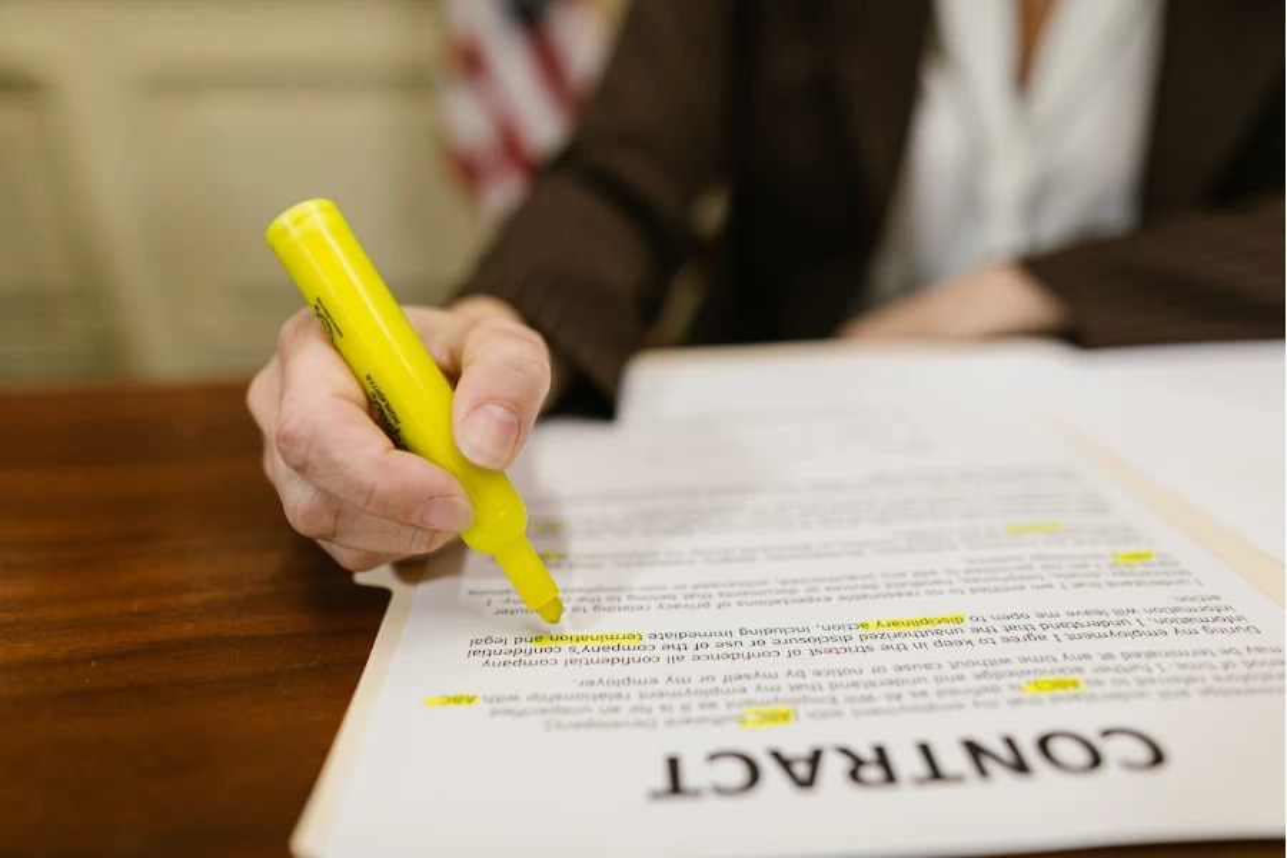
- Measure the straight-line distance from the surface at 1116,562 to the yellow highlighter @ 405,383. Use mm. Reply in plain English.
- Approximately 185mm.
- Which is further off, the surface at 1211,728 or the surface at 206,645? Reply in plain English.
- The farther one is the surface at 206,645.
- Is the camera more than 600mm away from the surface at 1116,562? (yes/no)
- no
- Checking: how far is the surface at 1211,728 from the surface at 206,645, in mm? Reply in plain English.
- Around 223mm.
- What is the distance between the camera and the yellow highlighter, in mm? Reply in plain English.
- 230mm from the camera.
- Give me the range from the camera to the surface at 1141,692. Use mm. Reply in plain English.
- It's about 210mm away.
